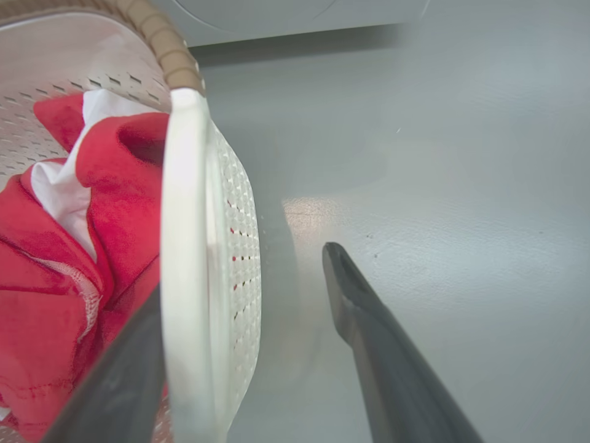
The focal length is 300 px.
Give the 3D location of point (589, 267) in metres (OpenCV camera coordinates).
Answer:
(0.206, 0.033, 0.216)

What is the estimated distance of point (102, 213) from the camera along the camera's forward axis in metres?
0.172

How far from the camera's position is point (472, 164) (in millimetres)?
240

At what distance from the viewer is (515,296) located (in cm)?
22.0

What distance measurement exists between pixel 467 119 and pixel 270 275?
0.643 feet

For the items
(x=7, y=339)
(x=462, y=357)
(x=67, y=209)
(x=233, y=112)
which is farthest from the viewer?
(x=233, y=112)

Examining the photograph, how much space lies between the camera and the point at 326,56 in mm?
271

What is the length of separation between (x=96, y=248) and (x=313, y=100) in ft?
0.664

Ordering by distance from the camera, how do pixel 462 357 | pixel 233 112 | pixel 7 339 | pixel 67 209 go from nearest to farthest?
1. pixel 7 339
2. pixel 67 209
3. pixel 462 357
4. pixel 233 112

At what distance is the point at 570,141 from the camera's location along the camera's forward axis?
0.761 feet

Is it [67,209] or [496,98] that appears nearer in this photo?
[67,209]

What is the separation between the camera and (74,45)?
139 mm

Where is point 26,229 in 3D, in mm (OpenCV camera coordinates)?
(-156, 4, 161)

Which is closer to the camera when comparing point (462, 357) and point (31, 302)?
point (31, 302)

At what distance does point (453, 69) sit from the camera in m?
0.253

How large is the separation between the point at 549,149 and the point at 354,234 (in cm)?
15.3

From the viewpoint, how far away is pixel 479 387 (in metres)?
0.211

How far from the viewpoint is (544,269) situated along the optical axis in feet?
0.722

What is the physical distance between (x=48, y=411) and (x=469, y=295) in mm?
264

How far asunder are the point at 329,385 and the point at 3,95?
28.5 centimetres

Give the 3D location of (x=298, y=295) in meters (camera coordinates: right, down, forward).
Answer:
(0.003, 0.059, 0.240)

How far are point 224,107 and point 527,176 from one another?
0.248 metres

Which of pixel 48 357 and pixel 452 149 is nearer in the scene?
pixel 48 357
